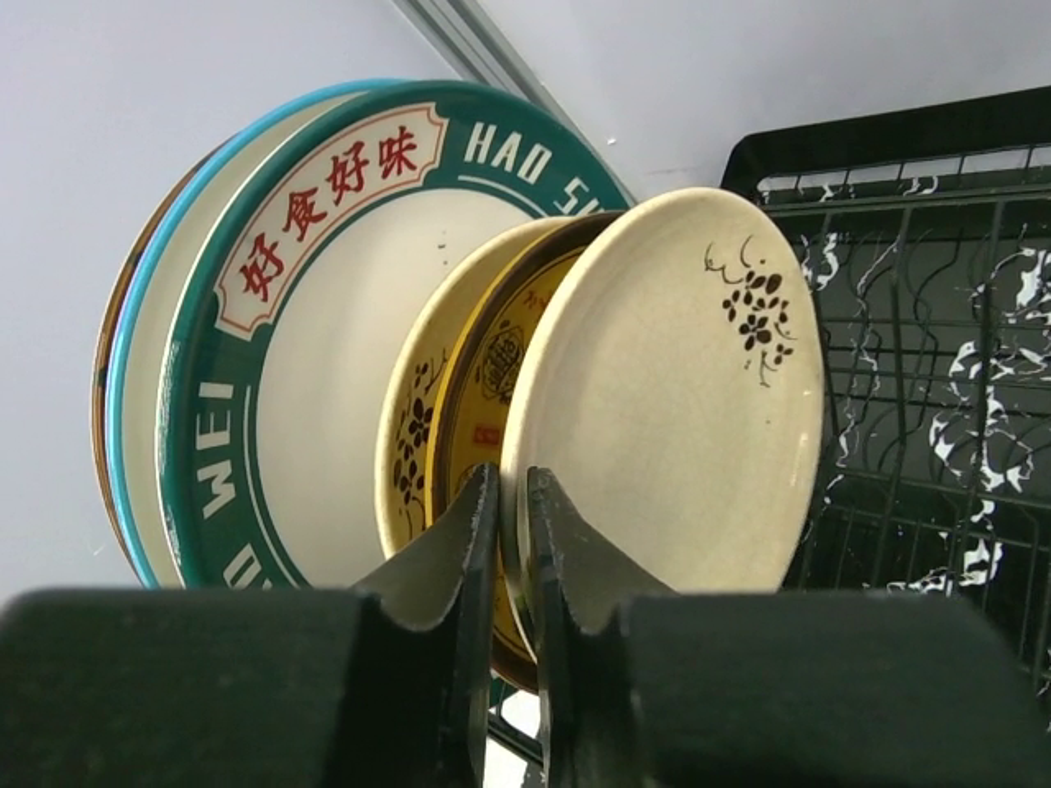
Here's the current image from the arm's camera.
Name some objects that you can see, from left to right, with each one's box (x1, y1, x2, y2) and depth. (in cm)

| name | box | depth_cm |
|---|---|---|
| blue rimmed plate | [105, 80, 396, 586] | 14.4 |
| green rimmed white plate | [158, 82, 626, 588] | 16.8 |
| yellow brown plate | [424, 212, 621, 693] | 16.4 |
| black wire dish rack | [721, 89, 1051, 721] | 44.1 |

